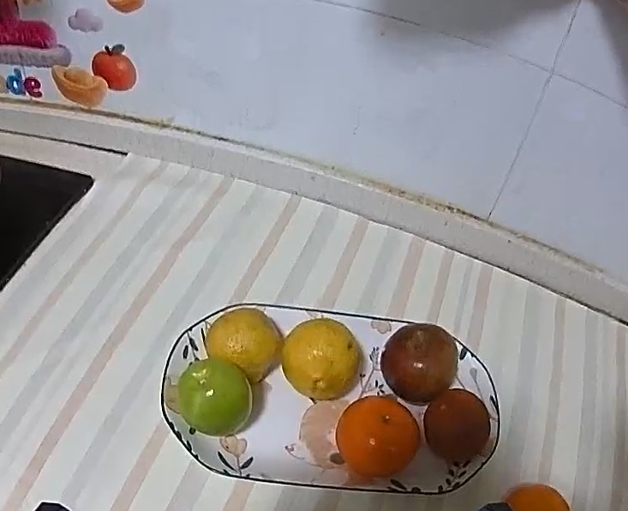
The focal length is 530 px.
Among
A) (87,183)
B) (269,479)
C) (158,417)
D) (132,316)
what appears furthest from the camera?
(87,183)

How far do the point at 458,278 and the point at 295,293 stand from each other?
178mm

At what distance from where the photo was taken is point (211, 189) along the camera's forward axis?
1.941 ft

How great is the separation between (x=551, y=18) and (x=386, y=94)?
6.92 inches

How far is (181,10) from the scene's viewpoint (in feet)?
1.587

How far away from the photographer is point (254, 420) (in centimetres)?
40.0

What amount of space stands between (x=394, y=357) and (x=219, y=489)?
171mm

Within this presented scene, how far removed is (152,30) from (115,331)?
0.318 m

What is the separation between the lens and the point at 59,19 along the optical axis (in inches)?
20.51

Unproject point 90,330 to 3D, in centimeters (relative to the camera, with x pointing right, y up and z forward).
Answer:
(-20.4, -6.3, 44.6)

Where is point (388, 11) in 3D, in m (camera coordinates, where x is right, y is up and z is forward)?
(0.068, 0.218, 0.428)

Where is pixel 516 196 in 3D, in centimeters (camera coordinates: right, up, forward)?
(20.7, 6.6, 51.4)

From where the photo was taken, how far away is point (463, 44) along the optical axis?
1.398 feet

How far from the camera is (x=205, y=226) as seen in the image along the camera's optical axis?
55.0 centimetres

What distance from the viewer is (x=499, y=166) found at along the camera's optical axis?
0.499 meters

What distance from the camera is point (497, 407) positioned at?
0.411 meters

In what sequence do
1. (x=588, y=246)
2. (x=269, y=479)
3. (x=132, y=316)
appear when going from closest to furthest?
(x=269, y=479), (x=132, y=316), (x=588, y=246)

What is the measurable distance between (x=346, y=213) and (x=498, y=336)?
0.212 m

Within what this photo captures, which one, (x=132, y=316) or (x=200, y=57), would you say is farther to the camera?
(x=200, y=57)

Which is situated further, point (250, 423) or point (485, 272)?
point (485, 272)

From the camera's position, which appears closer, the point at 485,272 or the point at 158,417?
the point at 158,417

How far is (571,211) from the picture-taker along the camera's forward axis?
49.9 centimetres

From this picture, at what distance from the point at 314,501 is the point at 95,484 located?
0.172 m
